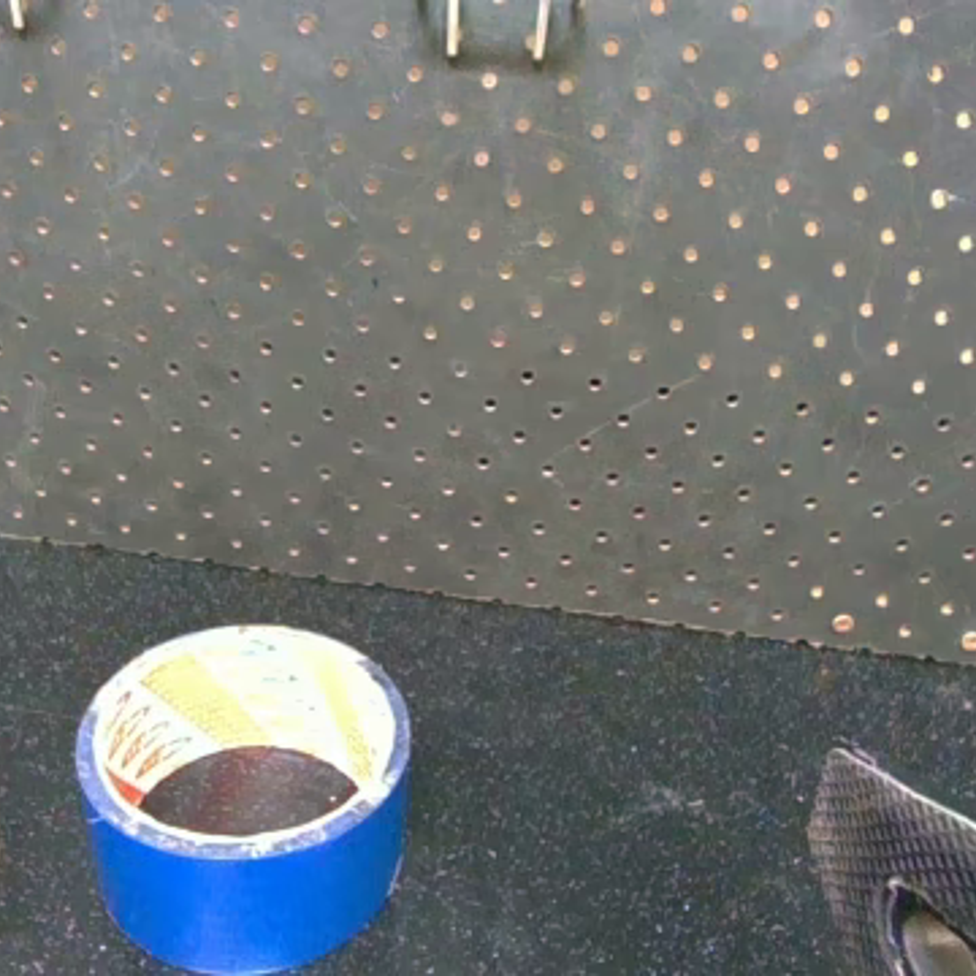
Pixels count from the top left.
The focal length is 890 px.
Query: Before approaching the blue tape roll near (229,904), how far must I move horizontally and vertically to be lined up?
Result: 2 in to the left and 5 in down.
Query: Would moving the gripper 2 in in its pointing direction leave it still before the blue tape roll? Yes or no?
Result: Yes.
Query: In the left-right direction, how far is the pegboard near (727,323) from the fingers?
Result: 4 in to the right.
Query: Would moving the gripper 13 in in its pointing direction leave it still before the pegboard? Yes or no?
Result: No.
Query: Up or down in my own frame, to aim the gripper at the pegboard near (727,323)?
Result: Down.
